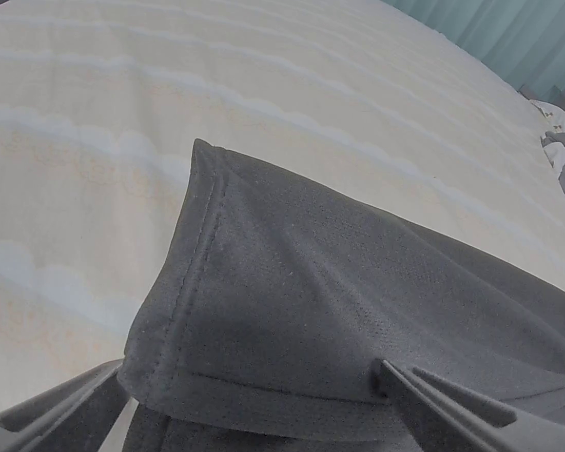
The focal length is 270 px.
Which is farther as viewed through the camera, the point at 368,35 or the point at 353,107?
the point at 368,35

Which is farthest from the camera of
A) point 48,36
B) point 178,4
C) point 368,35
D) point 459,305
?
point 368,35

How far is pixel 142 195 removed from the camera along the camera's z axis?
11.2cm

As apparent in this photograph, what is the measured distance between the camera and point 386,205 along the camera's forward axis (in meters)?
0.161

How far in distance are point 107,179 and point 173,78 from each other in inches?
3.90

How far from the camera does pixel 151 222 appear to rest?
10.7 centimetres

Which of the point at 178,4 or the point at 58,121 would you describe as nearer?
the point at 58,121

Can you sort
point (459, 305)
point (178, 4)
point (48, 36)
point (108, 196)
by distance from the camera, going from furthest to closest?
point (178, 4), point (48, 36), point (459, 305), point (108, 196)

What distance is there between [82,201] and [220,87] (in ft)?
0.403

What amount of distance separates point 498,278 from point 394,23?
2.319 feet

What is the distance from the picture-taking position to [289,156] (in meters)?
0.156

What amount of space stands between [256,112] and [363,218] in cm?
9.8

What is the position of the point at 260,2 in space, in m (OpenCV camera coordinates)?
(-0.025, -0.335, 0.329)

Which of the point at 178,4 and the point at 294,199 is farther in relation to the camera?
the point at 178,4

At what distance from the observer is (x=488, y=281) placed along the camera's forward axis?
0.151 metres

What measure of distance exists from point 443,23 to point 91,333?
176.0 cm

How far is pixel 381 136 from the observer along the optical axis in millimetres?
204

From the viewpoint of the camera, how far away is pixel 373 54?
325 mm

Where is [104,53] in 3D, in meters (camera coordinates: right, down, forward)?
(-0.138, -0.141, 0.163)

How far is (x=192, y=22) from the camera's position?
0.229 m

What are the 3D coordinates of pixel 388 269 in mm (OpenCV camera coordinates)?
(53, 21, 127)

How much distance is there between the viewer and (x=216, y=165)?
0.126 metres

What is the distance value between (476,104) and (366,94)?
32.0 cm
